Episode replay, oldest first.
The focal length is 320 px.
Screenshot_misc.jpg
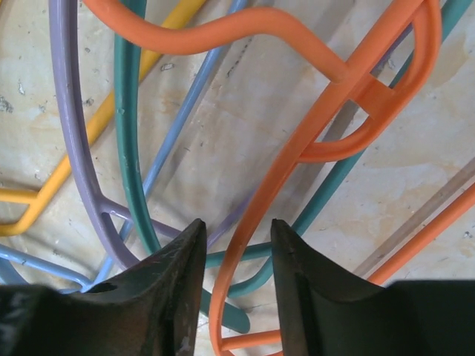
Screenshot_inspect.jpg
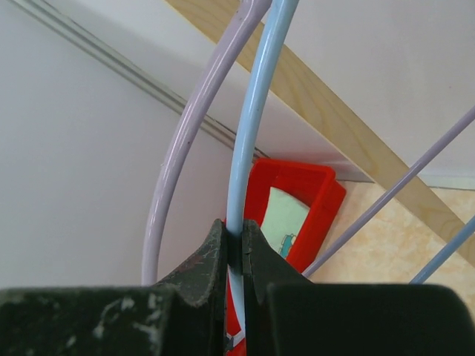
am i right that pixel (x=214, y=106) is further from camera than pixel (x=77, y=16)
Yes

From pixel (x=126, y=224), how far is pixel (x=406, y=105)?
62.3 cm

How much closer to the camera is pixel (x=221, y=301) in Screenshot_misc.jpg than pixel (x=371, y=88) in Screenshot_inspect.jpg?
27.5 cm

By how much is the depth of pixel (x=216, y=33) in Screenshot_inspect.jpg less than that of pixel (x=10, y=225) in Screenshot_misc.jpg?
3.4 cm

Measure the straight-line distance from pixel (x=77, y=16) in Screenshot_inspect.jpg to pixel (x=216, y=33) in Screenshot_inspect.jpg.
61.1 cm

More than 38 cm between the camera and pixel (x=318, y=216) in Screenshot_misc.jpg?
No

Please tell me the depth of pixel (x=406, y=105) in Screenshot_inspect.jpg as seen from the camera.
43.2 cm

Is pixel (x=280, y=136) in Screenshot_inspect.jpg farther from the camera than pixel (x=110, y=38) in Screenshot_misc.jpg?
Yes

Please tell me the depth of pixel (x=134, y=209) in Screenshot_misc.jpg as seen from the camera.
14.0 cm

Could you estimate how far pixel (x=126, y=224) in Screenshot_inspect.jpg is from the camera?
75.4 cm

